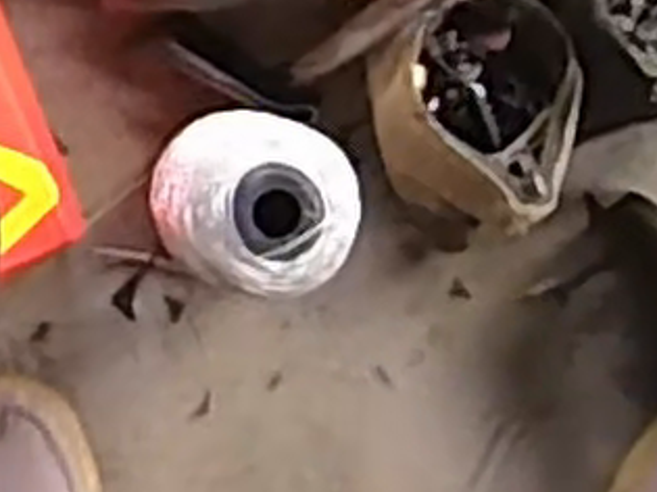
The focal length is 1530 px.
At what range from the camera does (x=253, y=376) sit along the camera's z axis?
70.9 cm

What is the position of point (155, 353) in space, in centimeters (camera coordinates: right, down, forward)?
(-7.9, 4.9, 69.7)

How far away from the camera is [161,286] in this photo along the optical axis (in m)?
0.696

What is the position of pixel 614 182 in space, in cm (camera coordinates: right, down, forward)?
(13.7, -3.1, 73.6)

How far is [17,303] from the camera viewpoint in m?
0.681

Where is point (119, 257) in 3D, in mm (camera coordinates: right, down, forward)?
(-95, 5, 691)

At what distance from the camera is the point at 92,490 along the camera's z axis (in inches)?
26.95

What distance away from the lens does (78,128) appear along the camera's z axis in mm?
686

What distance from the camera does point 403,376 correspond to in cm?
72.2

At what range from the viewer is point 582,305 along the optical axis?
2.407 ft

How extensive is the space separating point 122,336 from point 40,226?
12.0 centimetres

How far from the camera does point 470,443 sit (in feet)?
2.387

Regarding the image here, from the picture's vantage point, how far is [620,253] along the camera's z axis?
749mm
